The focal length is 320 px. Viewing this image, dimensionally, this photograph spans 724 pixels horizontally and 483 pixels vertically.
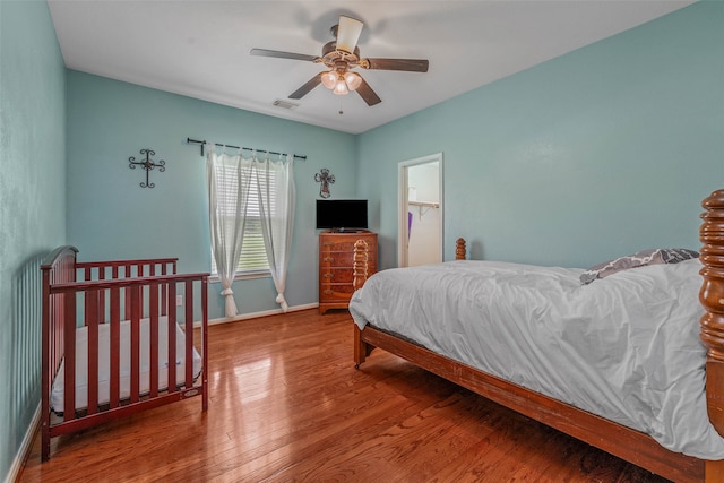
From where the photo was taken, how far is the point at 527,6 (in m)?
2.18

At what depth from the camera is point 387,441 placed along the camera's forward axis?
1.69 m

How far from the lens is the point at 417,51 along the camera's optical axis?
2.71 metres

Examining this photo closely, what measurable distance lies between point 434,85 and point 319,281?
9.10ft

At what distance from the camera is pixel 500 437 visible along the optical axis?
1739 millimetres

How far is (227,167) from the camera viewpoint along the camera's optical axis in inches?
153

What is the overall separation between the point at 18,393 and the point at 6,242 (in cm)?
76

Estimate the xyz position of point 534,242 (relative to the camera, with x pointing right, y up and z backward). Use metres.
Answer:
(1.64, -0.01, -3.01)

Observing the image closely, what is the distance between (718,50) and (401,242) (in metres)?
3.22

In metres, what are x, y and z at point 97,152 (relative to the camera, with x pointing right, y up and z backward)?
(-2.63, 0.89, -3.16)

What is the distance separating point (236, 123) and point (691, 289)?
4.29m

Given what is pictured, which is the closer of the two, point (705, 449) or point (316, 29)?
point (705, 449)

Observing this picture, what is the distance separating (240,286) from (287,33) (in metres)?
2.87

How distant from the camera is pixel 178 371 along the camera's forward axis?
196 cm

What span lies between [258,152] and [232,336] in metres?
2.30

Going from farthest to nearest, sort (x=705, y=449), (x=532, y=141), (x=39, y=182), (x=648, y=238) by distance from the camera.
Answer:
(x=532, y=141)
(x=648, y=238)
(x=39, y=182)
(x=705, y=449)

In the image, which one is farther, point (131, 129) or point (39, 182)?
point (131, 129)

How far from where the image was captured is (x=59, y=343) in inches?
85.9

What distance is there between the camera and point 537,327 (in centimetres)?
150

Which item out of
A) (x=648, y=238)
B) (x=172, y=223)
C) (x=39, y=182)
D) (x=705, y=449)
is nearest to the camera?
(x=705, y=449)

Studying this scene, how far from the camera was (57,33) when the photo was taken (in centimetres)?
249

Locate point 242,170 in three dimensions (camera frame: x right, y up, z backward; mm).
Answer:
(-1495, 893, -3973)

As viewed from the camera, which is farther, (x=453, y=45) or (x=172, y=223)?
(x=172, y=223)
